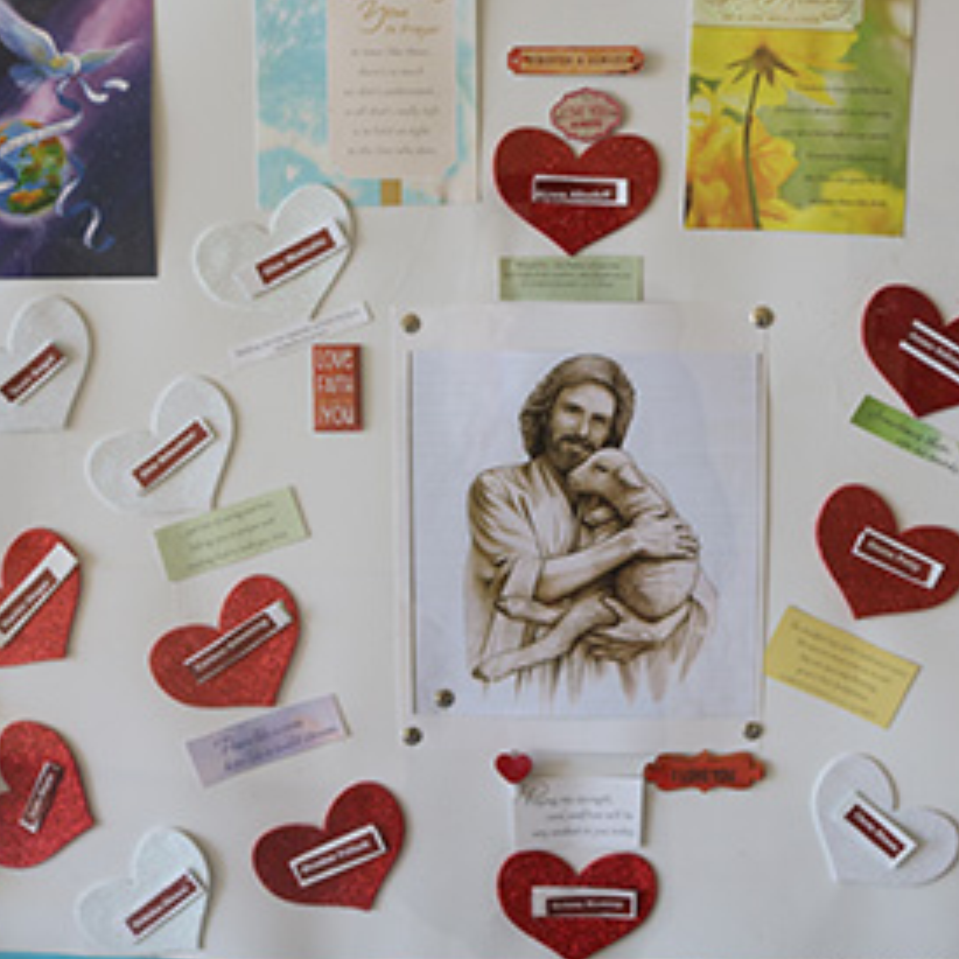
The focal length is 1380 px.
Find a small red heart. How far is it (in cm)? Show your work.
Location: (575, 166)
Endpoints: (495, 176), (656, 187)
Apparent size = √((656 - 495)² + (187 - 176)²) = 161 px
True size ≈ 9.2 cm
Distance from the camera = focal length × true size / apparent size = 1380 × 9.2 / 161 = 78.9 cm
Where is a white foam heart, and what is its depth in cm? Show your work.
Location: (278, 253)
Endpoints: (201, 285), (351, 229)
Apparent size = √((351 - 201)² + (285 - 229)²) = 160 px
True size ≈ 9.2 cm
Distance from the camera = focal length × true size / apparent size = 1380 × 9.2 / 160 = 79.3 cm
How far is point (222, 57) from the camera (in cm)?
79.3
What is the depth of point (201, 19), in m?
0.791
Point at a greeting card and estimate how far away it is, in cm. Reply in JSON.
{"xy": [365, 64], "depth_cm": 78.7}
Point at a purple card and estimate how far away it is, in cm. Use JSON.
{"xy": [47, 120], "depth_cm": 79.7}
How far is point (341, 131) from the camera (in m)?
0.791
